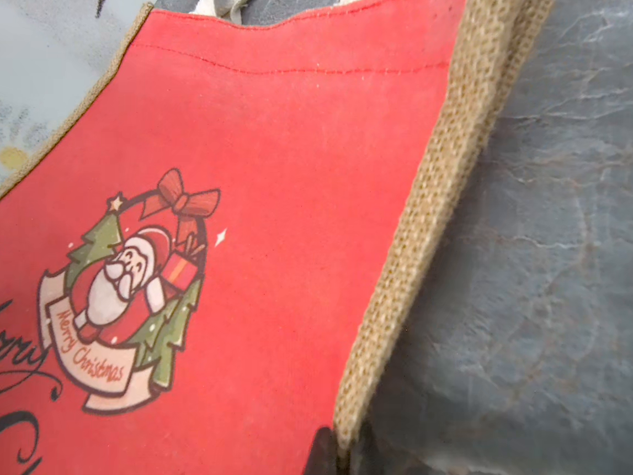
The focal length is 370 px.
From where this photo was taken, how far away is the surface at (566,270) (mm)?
92
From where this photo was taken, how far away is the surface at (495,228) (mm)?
104
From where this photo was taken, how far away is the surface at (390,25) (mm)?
122
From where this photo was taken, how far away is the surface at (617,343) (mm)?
82
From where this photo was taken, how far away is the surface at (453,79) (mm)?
104
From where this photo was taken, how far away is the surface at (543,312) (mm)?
92
